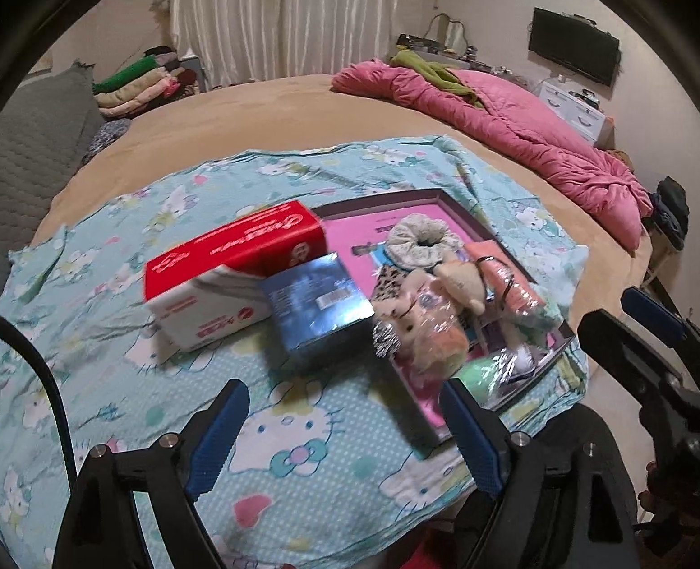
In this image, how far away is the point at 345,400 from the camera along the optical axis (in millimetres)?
230

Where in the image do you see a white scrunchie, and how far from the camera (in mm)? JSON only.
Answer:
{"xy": [421, 240], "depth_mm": 351}

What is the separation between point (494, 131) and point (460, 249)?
0.609 m

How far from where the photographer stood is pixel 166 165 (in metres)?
0.513

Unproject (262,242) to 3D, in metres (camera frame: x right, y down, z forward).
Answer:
(-0.075, -0.037, 0.230)

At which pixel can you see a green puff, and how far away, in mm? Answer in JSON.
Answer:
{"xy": [478, 382], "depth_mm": 196}

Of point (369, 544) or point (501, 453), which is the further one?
point (369, 544)

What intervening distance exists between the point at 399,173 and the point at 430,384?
1.303ft

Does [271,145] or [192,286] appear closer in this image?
[192,286]

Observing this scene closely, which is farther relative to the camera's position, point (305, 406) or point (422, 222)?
point (422, 222)

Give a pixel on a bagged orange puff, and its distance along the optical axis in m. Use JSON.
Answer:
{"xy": [439, 348], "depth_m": 0.204}

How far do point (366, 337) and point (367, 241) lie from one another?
0.493 ft

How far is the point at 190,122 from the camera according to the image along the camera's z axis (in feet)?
2.458

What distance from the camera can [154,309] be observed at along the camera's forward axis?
0.192 metres

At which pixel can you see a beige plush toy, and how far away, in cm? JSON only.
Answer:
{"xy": [462, 276], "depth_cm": 23.8}

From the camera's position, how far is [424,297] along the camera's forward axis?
248mm

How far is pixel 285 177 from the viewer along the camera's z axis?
18.47 inches

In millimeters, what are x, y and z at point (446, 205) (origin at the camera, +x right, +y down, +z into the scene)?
(153, -128, 409)

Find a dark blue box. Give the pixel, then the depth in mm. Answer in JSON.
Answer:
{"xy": [318, 303], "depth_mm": 216}

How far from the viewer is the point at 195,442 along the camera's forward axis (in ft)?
0.216

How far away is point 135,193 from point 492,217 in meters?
0.702

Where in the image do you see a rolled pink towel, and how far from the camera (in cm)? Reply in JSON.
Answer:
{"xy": [518, 293], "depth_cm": 20.8}

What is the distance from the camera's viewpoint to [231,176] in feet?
1.535
